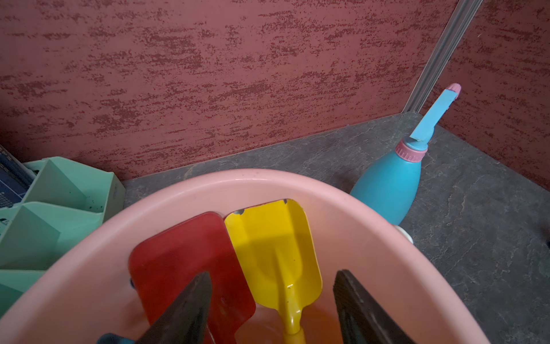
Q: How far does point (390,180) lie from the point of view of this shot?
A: It's 0.253 metres away.
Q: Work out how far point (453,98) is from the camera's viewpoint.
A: 0.214 metres or so.
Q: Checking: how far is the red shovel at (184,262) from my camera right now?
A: The red shovel at (184,262) sits about 0.135 metres away.
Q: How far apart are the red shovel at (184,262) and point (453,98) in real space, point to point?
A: approx 0.305 metres
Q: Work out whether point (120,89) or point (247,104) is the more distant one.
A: Point (247,104) is more distant.
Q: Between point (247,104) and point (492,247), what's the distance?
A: Straight line: 0.486 metres.
